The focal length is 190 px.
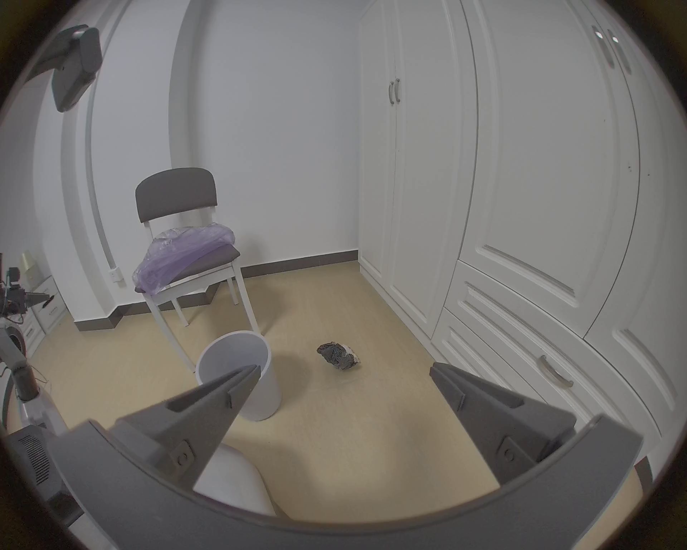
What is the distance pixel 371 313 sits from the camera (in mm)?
987

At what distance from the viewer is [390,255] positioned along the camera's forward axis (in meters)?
0.91

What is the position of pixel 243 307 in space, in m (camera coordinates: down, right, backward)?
(0.192, -0.604, -1.027)

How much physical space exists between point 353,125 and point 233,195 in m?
0.95

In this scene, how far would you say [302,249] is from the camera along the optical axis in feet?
4.57

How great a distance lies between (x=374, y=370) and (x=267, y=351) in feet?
1.38

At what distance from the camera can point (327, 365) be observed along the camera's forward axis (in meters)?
0.70

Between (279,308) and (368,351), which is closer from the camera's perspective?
(368,351)

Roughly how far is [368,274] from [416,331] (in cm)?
54.7

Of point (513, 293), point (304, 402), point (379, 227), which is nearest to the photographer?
point (513, 293)

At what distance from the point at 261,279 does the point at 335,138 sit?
1.13 m

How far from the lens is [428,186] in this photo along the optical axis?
57.7 centimetres

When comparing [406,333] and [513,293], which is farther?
[406,333]

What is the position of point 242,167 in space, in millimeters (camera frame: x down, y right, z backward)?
(-686, -645, -993)

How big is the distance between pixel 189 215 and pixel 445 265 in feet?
4.38

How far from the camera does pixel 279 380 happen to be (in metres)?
0.63

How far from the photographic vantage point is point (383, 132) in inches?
28.75

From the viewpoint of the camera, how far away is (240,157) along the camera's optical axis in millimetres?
957

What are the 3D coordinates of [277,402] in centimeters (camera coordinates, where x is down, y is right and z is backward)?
(41.4, -21.6, -51.2)

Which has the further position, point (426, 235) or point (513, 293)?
point (426, 235)

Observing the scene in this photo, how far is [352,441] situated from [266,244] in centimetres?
125.5

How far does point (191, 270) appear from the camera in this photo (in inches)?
19.88

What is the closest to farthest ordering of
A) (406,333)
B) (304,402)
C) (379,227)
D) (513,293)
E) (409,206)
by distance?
(513,293) < (304,402) < (409,206) < (406,333) < (379,227)
